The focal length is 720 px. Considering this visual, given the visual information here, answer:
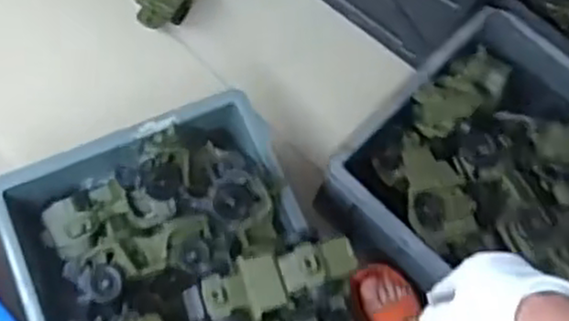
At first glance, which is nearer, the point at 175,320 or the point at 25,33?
the point at 175,320

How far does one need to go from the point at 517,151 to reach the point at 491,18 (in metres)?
0.191

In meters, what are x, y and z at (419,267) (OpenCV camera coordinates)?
(0.162, 0.130, 0.913)

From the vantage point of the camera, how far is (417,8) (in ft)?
3.414

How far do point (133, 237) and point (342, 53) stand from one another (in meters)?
0.458

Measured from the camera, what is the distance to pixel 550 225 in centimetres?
89.0

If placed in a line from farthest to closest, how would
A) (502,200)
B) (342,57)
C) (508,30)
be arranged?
(342,57) > (508,30) > (502,200)

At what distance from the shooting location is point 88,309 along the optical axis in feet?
2.901

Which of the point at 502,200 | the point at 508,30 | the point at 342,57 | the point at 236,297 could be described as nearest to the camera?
the point at 236,297

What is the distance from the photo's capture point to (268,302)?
0.834 meters

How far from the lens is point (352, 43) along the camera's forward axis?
3.780 ft

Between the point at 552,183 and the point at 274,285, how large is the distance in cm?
39.0

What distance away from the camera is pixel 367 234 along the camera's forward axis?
98.3 cm

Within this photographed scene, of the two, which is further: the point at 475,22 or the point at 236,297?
the point at 475,22

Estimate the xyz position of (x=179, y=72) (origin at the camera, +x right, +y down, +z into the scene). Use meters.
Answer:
(-0.166, -0.138, 1.127)

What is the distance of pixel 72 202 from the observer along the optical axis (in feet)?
3.031

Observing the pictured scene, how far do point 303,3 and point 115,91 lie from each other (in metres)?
0.333

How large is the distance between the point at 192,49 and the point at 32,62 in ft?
0.842

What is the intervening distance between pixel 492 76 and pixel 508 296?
1.716 feet

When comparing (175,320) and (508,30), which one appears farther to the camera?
(508,30)

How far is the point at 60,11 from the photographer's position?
1123mm

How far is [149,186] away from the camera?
2.814 feet

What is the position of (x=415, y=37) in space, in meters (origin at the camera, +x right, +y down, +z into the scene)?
(0.194, -0.185, 1.106)
